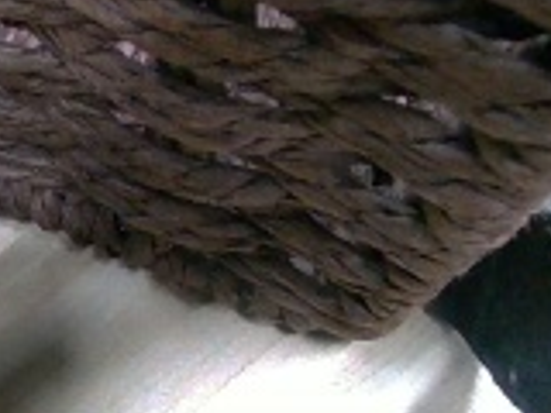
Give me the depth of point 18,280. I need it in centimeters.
About 10.1 centimeters from the camera.
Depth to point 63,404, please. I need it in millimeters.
Its depth is about 103 millimeters.
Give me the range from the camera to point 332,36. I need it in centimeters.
6.2 centimeters, roughly.
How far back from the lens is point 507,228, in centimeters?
It's about 7.3 centimeters away.
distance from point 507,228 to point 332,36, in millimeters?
Just about 25 millimeters.
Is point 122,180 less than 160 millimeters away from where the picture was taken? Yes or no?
Yes
